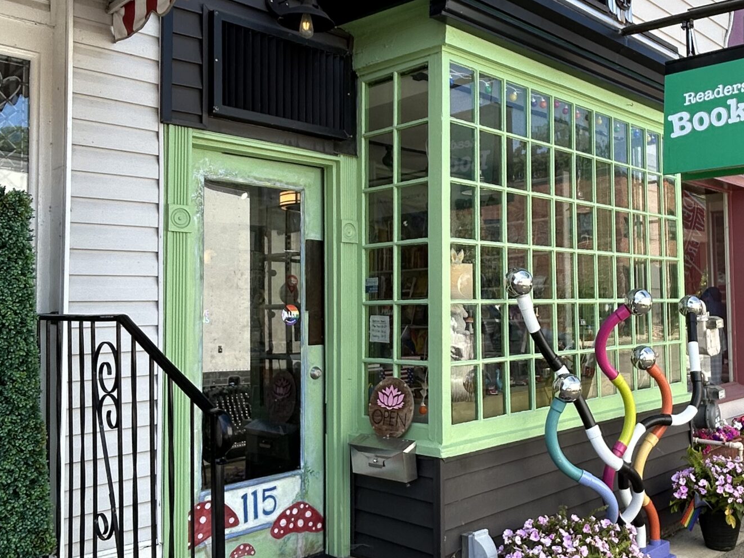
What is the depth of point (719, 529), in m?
5.309
